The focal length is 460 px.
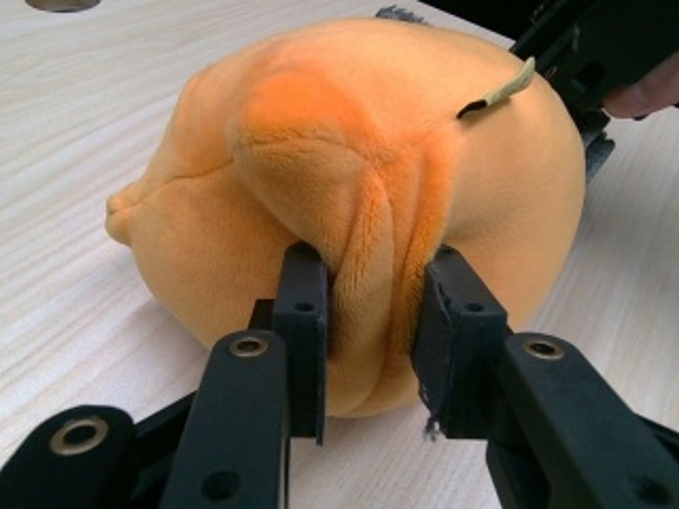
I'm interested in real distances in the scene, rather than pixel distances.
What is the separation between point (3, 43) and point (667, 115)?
456 millimetres

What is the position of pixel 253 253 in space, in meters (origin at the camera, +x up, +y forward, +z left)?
(0.000, 0.105, 0.020)

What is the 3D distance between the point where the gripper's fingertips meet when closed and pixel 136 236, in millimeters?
70

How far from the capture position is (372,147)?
9.9 centimetres

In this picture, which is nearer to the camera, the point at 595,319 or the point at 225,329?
the point at 225,329

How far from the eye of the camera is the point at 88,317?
0.164 m

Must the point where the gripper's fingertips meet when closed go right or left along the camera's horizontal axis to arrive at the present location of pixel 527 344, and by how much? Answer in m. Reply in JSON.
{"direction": "right", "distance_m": 0.022}

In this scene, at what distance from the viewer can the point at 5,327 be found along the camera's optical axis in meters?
0.156

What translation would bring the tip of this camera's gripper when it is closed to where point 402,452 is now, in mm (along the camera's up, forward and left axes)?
(-57, 37, -13)

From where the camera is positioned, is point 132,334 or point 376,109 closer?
point 376,109

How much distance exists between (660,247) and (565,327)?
9.2 cm

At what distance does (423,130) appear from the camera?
0.343 feet

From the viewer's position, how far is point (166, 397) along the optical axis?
150 millimetres

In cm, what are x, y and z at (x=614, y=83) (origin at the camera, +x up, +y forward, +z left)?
(5.8, 15.7, -9.3)

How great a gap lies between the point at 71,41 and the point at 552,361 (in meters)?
0.336

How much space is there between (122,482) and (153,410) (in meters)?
0.101

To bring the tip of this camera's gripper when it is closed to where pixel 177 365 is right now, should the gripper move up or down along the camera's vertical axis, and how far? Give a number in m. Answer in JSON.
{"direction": "down", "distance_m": 0.031}

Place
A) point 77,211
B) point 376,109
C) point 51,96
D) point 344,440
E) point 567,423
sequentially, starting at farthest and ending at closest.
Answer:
point 51,96
point 77,211
point 344,440
point 376,109
point 567,423

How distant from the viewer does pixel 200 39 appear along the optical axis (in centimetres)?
31.5

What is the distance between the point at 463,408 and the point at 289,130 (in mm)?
58

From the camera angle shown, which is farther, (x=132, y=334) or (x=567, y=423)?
(x=132, y=334)

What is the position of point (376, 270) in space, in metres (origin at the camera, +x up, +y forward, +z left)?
(-0.003, 0.091, -0.007)

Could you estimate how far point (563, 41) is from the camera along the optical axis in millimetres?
165

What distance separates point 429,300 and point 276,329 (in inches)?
1.17

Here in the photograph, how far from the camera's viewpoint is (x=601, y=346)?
0.632ft

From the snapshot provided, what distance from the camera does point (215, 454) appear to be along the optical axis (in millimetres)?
50

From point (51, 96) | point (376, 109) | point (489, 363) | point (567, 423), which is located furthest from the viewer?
point (51, 96)
